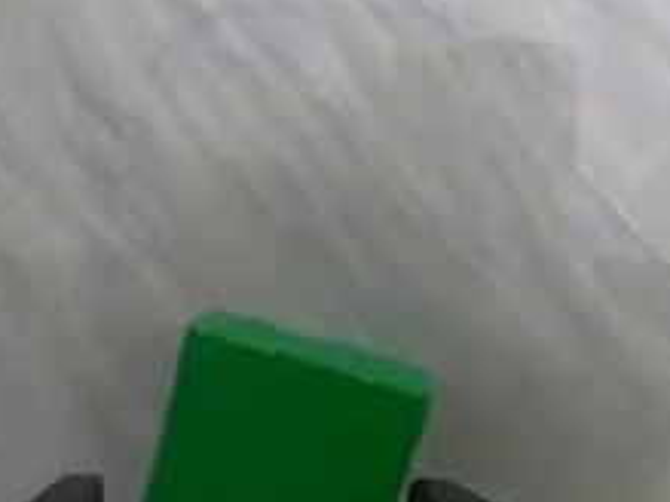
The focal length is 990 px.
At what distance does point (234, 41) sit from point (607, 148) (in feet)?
0.154

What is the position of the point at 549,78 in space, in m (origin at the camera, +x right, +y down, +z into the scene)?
(0.025, -0.020, 0.126)

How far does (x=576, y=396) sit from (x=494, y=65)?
42 millimetres

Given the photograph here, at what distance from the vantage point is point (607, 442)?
0.129 meters

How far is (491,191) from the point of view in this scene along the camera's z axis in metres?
0.127

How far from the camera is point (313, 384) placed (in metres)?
0.114

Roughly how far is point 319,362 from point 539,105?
4.1 centimetres

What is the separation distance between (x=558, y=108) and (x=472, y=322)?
27 mm

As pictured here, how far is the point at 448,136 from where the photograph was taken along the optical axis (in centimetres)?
12.7

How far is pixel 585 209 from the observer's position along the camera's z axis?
127 millimetres

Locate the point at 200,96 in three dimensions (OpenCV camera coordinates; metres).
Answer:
(-0.018, -0.020, 0.129)

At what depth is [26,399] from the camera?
0.443ft

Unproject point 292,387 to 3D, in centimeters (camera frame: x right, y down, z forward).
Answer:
(-0.5, 1.6, 11.4)

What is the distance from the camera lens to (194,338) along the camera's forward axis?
0.114m

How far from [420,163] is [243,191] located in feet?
0.074

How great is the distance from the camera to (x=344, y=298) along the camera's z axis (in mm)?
130

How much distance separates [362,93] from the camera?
0.419 ft

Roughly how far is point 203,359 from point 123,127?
36mm
